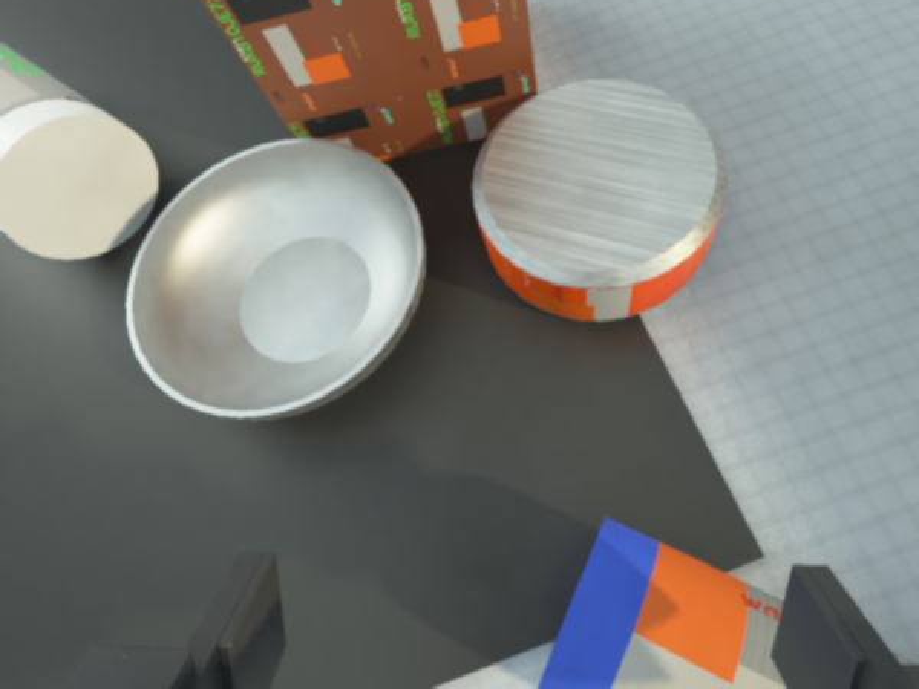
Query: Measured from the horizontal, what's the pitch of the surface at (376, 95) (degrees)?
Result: 90
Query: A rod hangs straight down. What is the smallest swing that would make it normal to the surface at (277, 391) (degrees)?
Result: 32
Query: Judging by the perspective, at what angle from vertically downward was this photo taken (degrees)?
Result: 23
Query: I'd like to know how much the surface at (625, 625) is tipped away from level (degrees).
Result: 4
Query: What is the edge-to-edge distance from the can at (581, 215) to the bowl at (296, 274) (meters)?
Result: 0.02
